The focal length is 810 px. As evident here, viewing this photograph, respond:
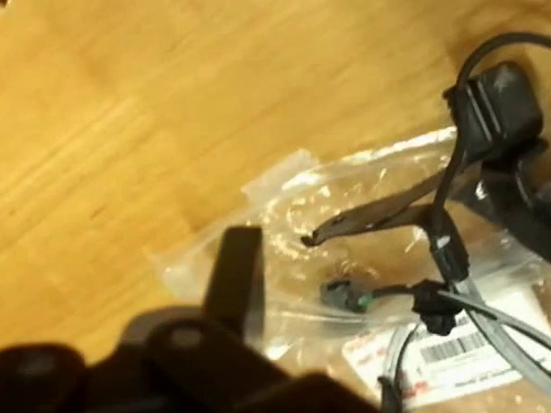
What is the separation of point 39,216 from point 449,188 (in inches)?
8.52

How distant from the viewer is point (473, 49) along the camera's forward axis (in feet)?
1.128

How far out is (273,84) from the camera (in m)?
0.375

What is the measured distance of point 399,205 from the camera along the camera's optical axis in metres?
0.379

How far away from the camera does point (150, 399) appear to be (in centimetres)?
11.2

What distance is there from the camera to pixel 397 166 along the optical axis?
374mm

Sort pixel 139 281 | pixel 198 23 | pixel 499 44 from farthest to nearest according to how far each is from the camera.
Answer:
pixel 139 281 → pixel 198 23 → pixel 499 44

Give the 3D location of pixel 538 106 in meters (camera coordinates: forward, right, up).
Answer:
(0.343, 0.115, 0.044)

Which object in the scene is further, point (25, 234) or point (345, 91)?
point (25, 234)

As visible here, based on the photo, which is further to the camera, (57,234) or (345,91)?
(57,234)

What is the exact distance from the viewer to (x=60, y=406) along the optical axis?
0.101 m

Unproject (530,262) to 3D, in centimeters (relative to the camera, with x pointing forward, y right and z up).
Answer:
(37.3, 12.0, -2.7)

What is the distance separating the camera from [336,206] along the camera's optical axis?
390mm

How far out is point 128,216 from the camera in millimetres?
421

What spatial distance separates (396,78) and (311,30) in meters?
0.044

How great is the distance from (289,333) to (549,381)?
0.133 m

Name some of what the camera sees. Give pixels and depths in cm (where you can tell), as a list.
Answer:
- white barcode label (453,346): 39.6 cm
- cable (436,306)
- clear plastic bag (358,185)
- black block (503,110): 34.3 cm

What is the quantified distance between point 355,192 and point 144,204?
0.108m
